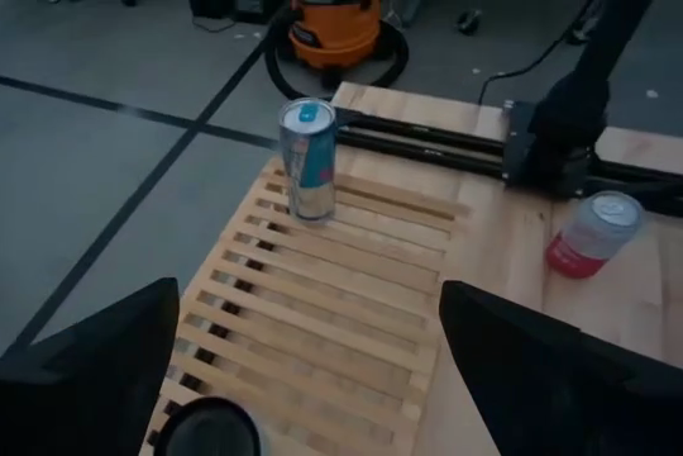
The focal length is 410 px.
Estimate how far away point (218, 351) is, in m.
0.39
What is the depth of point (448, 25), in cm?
248.7
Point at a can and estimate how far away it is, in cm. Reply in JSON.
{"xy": [603, 226], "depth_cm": 48.7}
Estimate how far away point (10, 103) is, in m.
2.42
